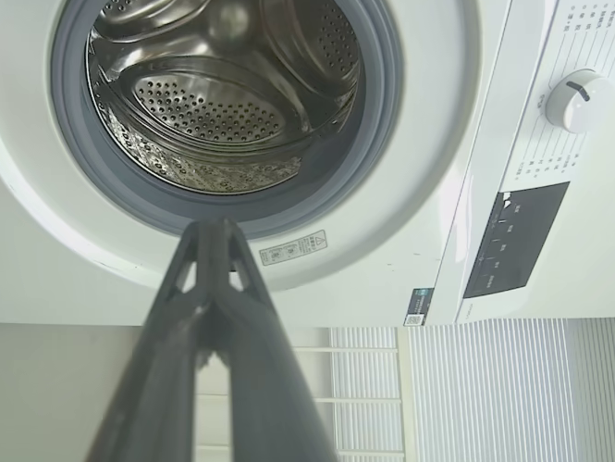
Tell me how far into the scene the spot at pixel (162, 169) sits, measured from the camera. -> I'd say 51 centimeters.
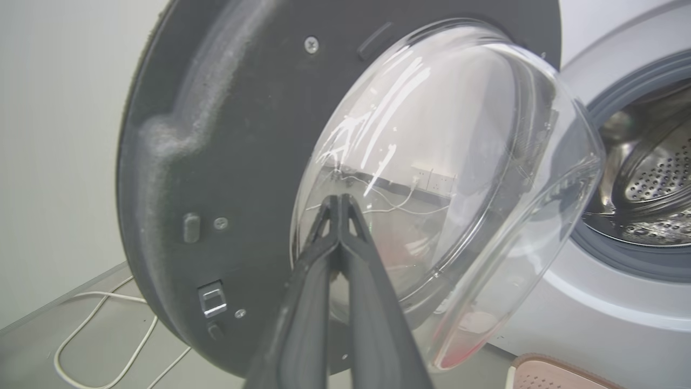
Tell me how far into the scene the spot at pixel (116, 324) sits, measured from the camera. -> I'd say 64 centimeters.
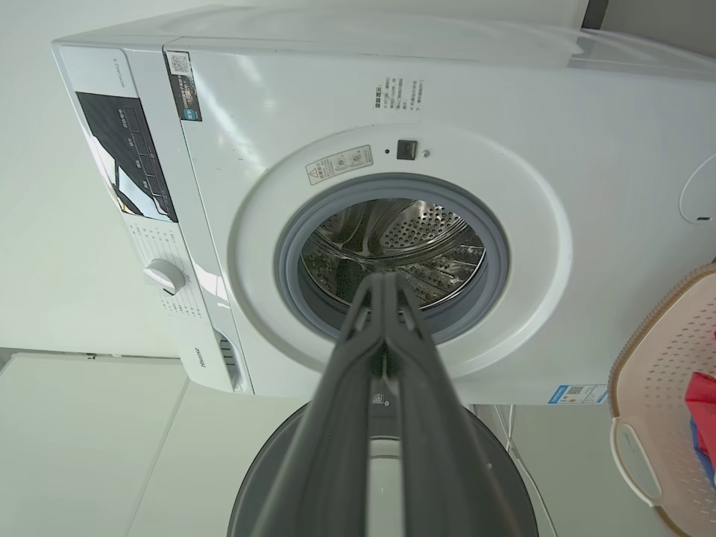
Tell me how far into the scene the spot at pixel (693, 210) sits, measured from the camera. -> I'd say 43 centimeters.
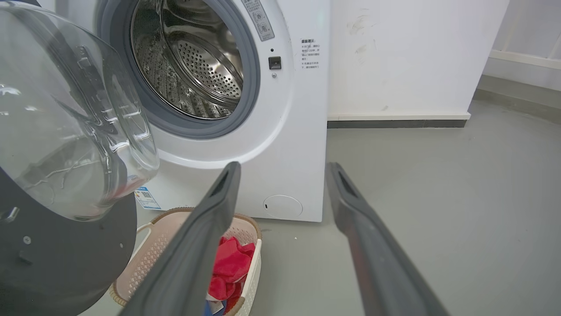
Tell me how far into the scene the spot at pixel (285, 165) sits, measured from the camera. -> I'd say 52 centimeters.
